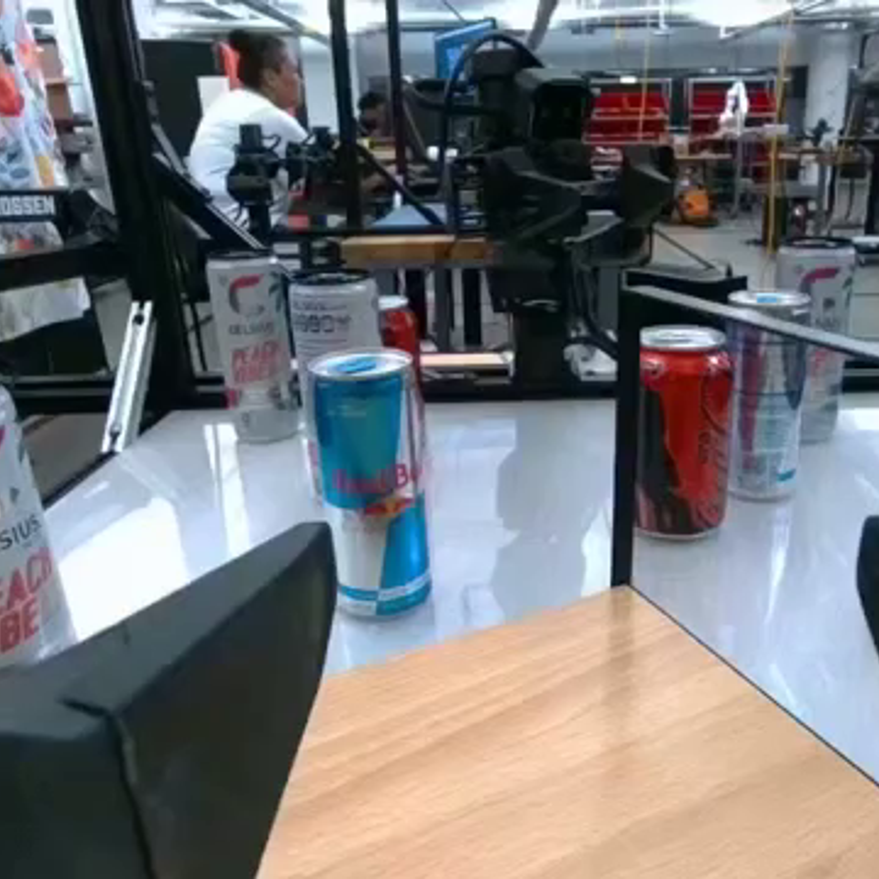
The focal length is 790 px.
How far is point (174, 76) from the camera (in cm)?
271.6
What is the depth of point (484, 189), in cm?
55.3
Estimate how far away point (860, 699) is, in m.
0.347
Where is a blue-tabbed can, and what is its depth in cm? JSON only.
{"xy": [367, 416], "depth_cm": 37.4}
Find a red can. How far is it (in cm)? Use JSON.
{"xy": [394, 321], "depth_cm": 54.6}
